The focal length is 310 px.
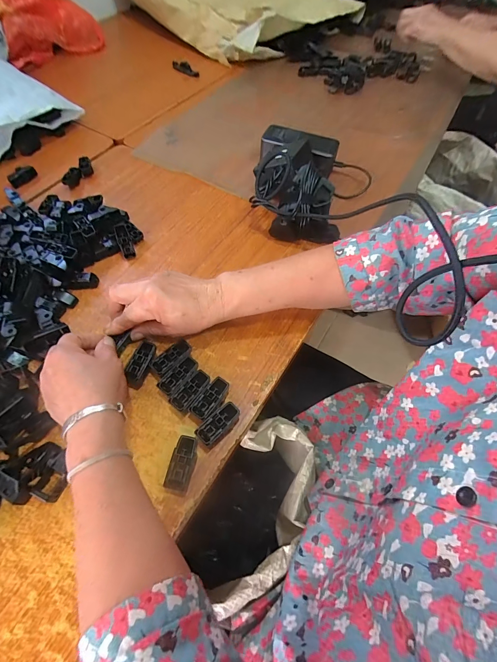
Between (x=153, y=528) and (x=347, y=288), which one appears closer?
(x=153, y=528)

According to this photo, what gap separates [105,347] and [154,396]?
0.251 feet

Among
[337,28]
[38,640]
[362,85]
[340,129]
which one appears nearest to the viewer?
[38,640]

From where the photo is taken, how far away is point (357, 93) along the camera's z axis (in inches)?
29.64

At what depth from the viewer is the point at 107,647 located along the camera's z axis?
0.179m

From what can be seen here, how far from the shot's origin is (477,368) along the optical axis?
0.797ft

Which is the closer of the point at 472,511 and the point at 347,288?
the point at 472,511

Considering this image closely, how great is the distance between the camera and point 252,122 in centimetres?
69.1

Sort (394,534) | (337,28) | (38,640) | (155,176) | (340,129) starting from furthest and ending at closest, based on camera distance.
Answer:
(337,28) > (340,129) > (155,176) > (38,640) > (394,534)

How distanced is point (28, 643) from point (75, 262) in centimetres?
38.9

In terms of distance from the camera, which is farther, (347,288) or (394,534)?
(347,288)

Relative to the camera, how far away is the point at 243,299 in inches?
13.50

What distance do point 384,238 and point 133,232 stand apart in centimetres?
35.1

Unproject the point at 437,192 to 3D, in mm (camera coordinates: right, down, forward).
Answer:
(428, -312, 702)

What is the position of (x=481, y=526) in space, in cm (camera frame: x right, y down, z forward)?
(13.6, 11.5, 18.2)

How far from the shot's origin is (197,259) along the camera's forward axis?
0.464 m

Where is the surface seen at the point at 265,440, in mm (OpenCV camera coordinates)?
(24, 160, 451)

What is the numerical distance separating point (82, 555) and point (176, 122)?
2.419ft

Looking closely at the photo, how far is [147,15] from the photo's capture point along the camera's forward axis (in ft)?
3.207

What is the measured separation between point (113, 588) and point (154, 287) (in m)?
0.249

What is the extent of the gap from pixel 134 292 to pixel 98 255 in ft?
0.500

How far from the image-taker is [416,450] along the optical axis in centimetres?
27.6

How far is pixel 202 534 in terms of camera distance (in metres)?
0.476
